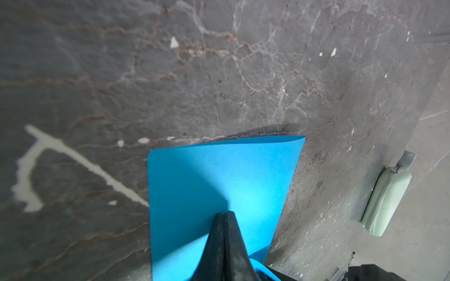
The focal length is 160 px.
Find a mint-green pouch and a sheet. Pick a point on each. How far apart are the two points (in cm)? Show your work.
Mint-green pouch: pixel (384, 202), depth: about 36.9 cm
Sheet: pixel (219, 170), depth: about 8.1 cm
Gap across the image: about 40.3 cm
Depth gap = 36.9 - 8.1 = 28.8 cm
Distance = sqrt(gap across the image^2 + depth gap^2) = sqrt(40.3^2 + 28.8^2) = 49.5 cm
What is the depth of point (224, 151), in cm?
7.9
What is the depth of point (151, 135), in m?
0.060
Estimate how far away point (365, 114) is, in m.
0.186
